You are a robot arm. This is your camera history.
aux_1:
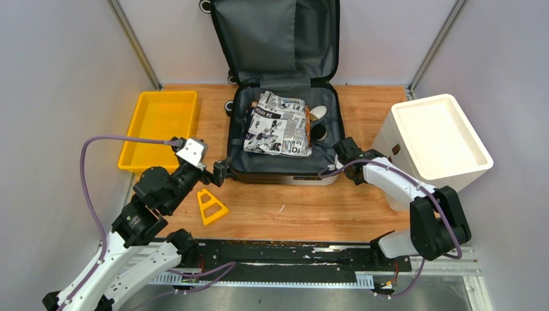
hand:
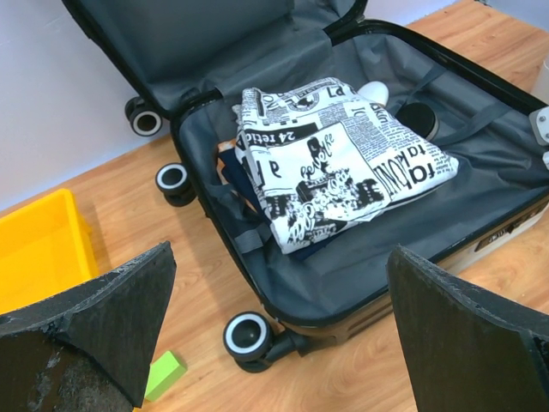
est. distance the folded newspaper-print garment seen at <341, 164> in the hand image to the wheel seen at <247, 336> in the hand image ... 9 in
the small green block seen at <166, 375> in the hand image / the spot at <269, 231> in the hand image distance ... 8 in
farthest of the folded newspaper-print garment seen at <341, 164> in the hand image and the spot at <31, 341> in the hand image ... the folded newspaper-print garment seen at <341, 164> in the hand image
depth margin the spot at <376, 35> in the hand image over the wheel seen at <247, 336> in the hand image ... 8 in
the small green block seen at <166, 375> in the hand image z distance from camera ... 16 in
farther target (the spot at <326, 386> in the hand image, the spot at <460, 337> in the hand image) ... the spot at <326, 386> in the hand image
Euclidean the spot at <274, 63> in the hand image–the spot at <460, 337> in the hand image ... 22 in
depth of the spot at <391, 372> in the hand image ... 16 in
